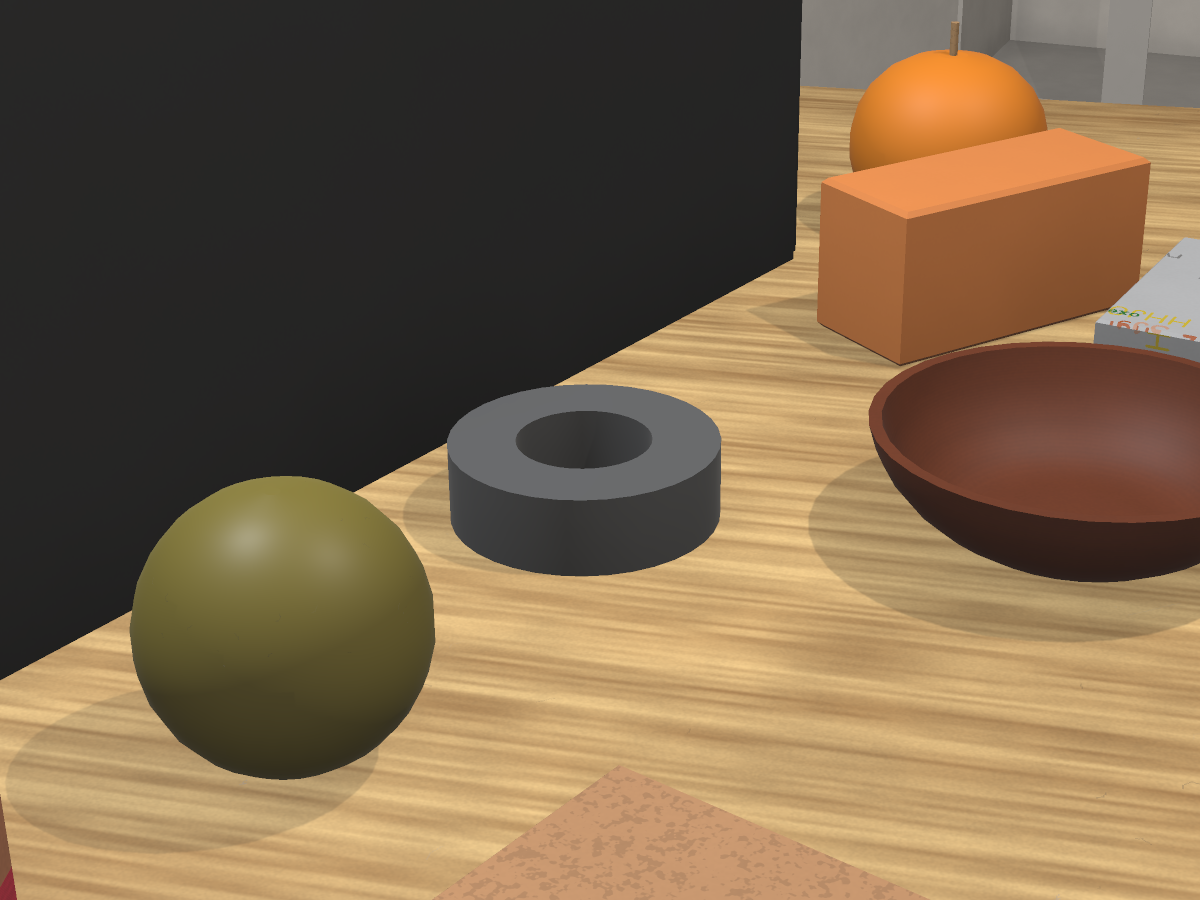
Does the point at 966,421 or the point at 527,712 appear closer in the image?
the point at 527,712

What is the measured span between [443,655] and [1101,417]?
178 millimetres

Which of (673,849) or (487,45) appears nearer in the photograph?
(673,849)

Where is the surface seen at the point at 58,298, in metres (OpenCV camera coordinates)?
(-0.108, -0.030, 0.428)

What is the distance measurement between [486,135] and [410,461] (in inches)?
3.26

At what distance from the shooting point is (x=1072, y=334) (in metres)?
0.60

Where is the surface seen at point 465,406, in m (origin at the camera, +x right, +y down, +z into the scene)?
(-0.034, -0.011, 0.545)

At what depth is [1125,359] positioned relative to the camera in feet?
1.70

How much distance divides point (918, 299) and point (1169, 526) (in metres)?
0.15

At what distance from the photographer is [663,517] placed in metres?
0.48

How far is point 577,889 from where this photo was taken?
276 mm

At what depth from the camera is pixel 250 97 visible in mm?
457

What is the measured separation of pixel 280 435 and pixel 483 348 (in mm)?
73

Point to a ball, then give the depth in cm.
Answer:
[282, 627], 37.4 cm

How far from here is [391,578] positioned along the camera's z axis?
386 millimetres

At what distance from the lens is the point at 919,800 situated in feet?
1.30

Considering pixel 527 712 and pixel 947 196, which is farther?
pixel 947 196

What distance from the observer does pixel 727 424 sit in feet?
1.80
